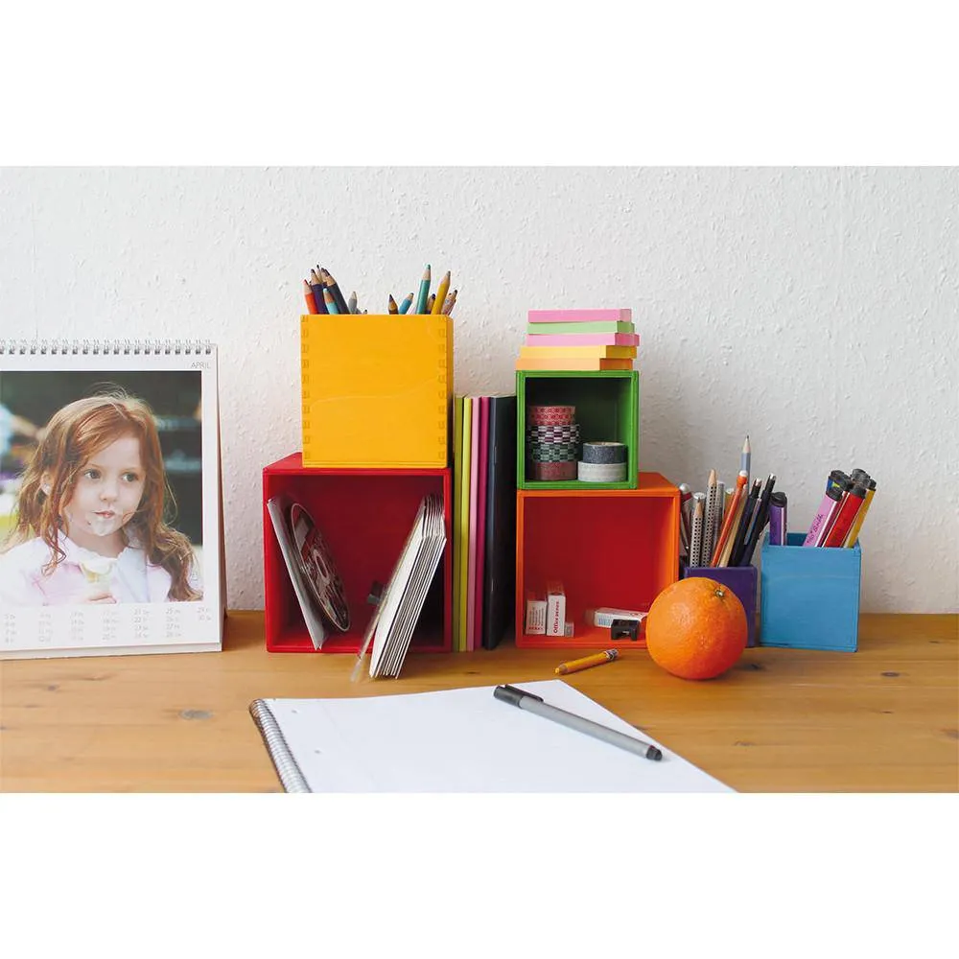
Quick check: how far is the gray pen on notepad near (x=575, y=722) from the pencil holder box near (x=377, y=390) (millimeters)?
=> My estimate is 293 millimeters.
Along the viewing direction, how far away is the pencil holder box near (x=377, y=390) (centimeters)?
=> I'd estimate 109.6 centimeters.
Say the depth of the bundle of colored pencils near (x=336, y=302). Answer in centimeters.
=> Estimated at 109.2 centimeters.
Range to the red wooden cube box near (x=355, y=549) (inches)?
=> It's about 47.9 inches away.
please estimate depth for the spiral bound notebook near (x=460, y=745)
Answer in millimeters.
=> Maybe 930 millimeters.
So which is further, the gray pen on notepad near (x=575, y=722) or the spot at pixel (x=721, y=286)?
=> The more distant is the spot at pixel (x=721, y=286).
